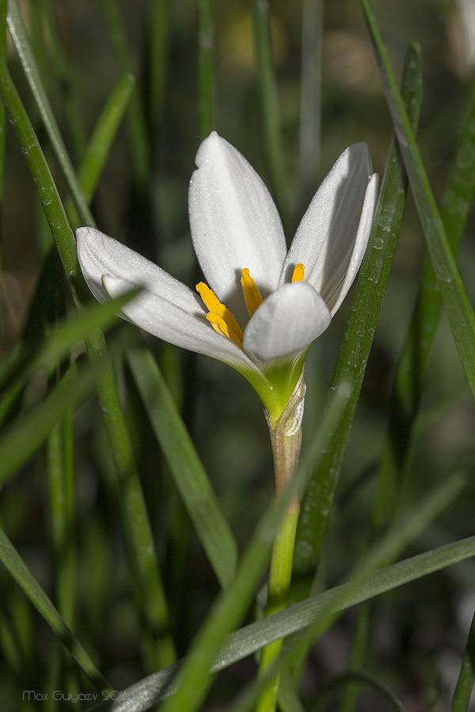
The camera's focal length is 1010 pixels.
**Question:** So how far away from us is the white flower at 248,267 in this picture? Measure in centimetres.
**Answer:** 18.7 cm

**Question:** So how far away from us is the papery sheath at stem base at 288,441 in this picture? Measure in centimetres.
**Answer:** 16.7 cm

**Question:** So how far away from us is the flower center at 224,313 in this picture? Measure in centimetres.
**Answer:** 17.9 cm

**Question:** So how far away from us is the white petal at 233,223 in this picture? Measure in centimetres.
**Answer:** 18.5 cm

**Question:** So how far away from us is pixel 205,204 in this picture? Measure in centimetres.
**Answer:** 18.3 cm

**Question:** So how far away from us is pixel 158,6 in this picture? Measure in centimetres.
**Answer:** 23.3 cm

